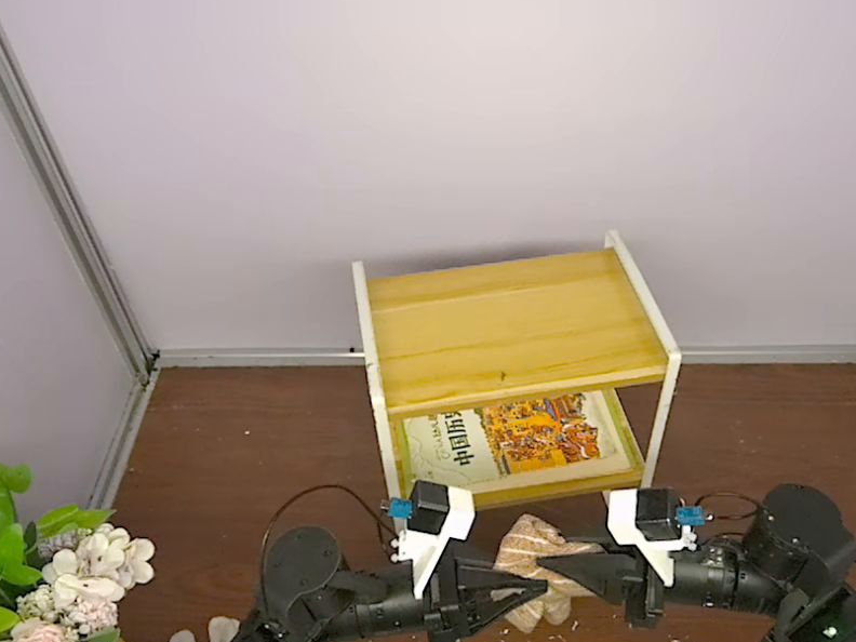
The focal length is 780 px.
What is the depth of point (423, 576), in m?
0.615
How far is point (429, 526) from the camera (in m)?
0.600
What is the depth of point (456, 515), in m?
0.593
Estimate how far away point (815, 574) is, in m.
0.545
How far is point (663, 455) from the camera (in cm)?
85.4
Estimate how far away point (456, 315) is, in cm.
82.6
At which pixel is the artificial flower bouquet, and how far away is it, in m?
(27, 590), 0.661 m
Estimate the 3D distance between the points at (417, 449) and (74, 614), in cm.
39.0
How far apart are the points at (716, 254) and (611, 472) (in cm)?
42.1
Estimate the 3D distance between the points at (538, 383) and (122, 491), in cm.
66.8
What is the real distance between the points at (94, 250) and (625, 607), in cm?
88.5
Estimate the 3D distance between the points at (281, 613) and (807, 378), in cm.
96.8
